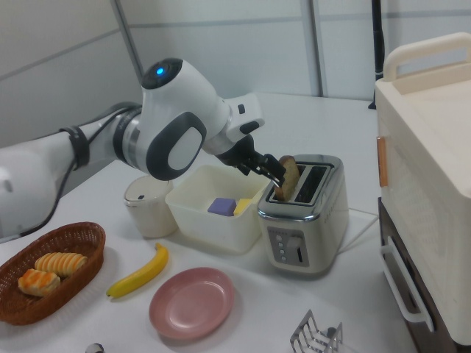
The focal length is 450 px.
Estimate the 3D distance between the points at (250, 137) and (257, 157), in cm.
4.0
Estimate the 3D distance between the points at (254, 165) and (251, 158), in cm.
2.5
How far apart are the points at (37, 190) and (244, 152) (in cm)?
37.0
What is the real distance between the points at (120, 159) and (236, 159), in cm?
20.2
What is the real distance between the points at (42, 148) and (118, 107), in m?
0.167
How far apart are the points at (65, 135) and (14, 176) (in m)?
0.162
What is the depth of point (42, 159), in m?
0.562
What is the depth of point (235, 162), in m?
0.804
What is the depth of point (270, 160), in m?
0.805
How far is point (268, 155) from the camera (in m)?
0.805
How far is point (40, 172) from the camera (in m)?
0.541
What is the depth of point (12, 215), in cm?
51.0
